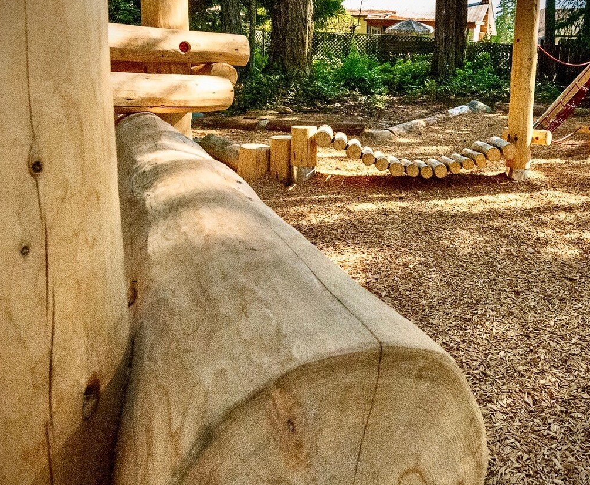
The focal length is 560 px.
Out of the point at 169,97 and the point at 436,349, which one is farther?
the point at 169,97

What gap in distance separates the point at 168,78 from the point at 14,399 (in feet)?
10.3

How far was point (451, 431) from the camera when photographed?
1.02 metres

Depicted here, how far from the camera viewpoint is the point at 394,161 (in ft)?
19.3

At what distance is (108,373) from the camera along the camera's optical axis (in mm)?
1145

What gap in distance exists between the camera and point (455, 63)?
47.5ft

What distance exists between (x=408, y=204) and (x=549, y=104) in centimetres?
829

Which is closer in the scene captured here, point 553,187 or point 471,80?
point 553,187

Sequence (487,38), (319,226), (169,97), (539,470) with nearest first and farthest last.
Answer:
1. (539,470)
2. (169,97)
3. (319,226)
4. (487,38)

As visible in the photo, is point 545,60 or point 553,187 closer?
point 553,187

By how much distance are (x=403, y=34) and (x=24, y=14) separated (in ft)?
117

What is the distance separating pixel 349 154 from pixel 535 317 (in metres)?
3.22

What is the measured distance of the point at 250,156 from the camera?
237 inches

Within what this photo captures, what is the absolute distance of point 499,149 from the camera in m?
5.97

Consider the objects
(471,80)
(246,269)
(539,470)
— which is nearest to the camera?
(246,269)

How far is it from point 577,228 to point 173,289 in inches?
170

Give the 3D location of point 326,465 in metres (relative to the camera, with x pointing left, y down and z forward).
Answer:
(-0.05, 0.37, 0.93)

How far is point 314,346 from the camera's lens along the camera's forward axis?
91 centimetres

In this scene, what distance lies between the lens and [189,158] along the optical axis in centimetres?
239

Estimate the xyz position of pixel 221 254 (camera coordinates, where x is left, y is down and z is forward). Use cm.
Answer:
(17, 3, 131)

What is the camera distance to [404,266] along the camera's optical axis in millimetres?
3905

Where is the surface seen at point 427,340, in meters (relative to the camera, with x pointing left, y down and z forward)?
(-0.25, 0.18, 1.03)

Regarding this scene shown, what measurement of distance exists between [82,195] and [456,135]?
8.71m
